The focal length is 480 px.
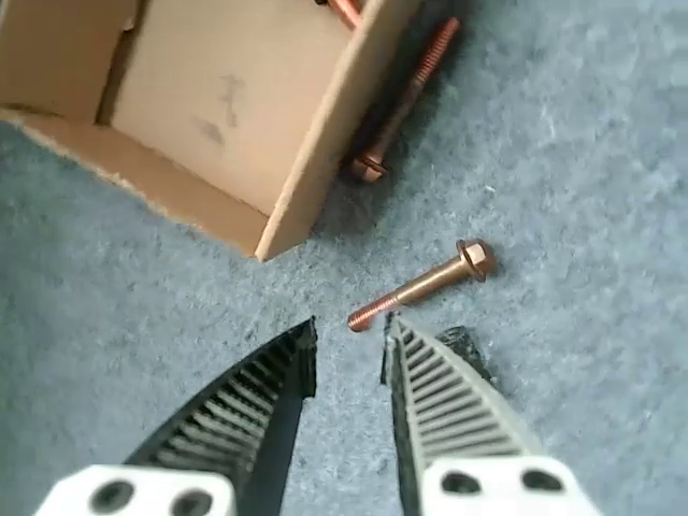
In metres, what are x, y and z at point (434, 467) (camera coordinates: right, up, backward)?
(0.014, -0.033, -0.076)

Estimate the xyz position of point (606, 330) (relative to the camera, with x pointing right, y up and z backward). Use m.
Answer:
(0.111, -0.031, -0.205)

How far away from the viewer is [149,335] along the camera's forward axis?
0.925 ft

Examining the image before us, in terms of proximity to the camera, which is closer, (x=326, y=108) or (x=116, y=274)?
(x=326, y=108)

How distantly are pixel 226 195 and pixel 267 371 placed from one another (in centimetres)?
15.0

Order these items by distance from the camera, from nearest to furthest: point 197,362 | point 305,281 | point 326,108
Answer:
point 326,108 → point 305,281 → point 197,362

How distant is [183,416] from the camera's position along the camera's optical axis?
0.09m

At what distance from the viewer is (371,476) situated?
0.26 meters

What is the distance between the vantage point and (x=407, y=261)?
0.739ft

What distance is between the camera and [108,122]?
10.10 inches

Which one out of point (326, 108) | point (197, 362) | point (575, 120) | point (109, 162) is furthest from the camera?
point (197, 362)

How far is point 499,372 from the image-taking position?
22.3 centimetres

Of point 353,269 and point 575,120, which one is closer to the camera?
point 575,120

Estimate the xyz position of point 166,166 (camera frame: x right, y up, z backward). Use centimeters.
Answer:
(-8.9, 4.6, -24.3)

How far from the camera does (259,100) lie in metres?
0.23

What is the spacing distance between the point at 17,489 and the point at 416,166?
0.37 meters

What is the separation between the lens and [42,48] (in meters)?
0.22

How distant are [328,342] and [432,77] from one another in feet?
0.44

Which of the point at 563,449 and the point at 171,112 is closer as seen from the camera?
the point at 563,449

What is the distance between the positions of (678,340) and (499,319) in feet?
0.23

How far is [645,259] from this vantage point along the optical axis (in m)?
0.20

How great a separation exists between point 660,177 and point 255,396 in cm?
17.6

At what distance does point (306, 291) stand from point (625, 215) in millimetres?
144
